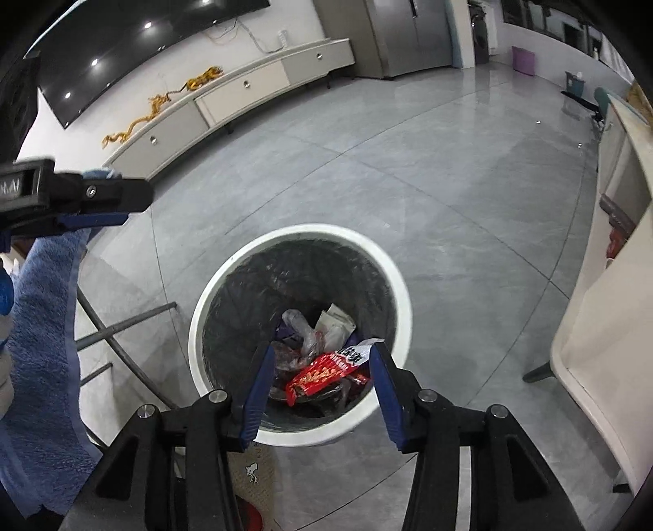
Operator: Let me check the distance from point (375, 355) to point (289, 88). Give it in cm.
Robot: 177.3 centimeters.
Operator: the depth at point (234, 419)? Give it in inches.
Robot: 2.7 inches.
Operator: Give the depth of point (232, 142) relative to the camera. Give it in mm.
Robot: 1251 millimeters.
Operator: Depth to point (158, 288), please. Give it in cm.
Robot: 74.8 centimeters.
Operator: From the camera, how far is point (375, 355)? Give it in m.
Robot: 0.110 meters.
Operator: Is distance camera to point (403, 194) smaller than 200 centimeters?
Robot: Yes.
